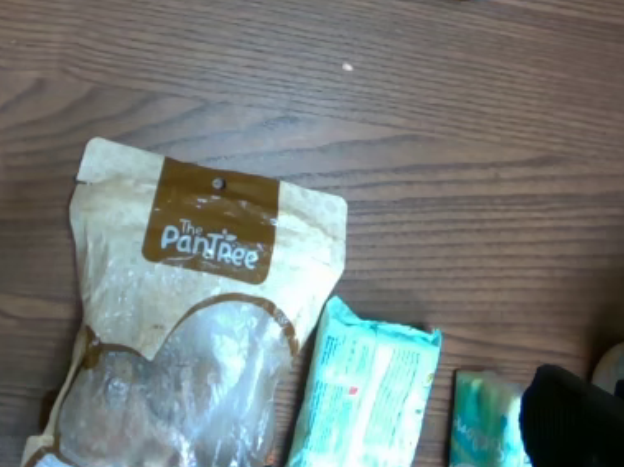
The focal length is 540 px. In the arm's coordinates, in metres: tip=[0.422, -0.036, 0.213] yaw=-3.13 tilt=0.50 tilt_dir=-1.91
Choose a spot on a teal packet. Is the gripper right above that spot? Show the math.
Teal packet: pixel (374, 367)
Where the gripper would land: (170, 274)
Error right in the picture ~ 0.116 m
Error up in the picture ~ -0.055 m
Picture right, in the arm's axes = (cos(yaw), sin(yaw)) = (cos(-3.13), sin(-3.13)) = (-1.000, -0.012)
Picture up, in the arm's axes = (-sin(yaw), cos(yaw)) = (0.012, -1.000)
Move = error right * picture right + error up * picture up = 0.116 * (-1.000, -0.012) + (-0.055) * (0.012, -1.000) = (-0.117, 0.054) m
Target = tip + move = (0.422, -0.036) + (-0.117, 0.054) = (0.305, 0.018) m
Distance to move = sqrt((-0.117)**2 + 0.054**2) = 0.129 m
Lined up (within 0.02 m)? 0.129 >= 0.02, so no
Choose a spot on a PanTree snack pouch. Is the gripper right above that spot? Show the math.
PanTree snack pouch: pixel (213, 245)
Where the gripper would land: (170, 274)
Error right in the picture ~ 0.023 m
Error up in the picture ~ 0.015 m
Picture right, in the arm's axes = (cos(yaw), sin(yaw)) = (cos(-3.13), sin(-3.13)) = (-1.000, -0.012)
Picture up, in the arm's axes = (-sin(yaw), cos(yaw)) = (0.012, -1.000)
Move = error right * picture right + error up * picture up = 0.023 * (-1.000, -0.012) + 0.015 * (0.012, -1.000) = (-0.023, -0.015) m
Target = tip + move = (0.422, -0.036) + (-0.023, -0.015) = (0.399, -0.051) m
Distance to move = sqrt((-0.023)**2 + (-0.015)**2) = 0.027 m
Lined up (within 0.02 m)? 0.027 >= 0.02, so no
